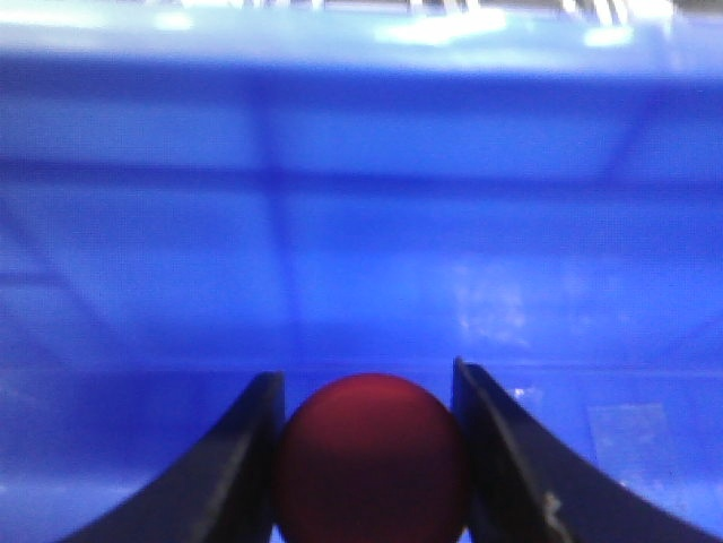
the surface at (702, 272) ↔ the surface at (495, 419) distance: 96 mm
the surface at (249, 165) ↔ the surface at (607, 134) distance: 70 mm
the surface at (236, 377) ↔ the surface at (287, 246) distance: 101 mm
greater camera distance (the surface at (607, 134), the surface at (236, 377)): the surface at (236, 377)
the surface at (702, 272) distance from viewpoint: 152 mm
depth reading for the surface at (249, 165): 114 mm
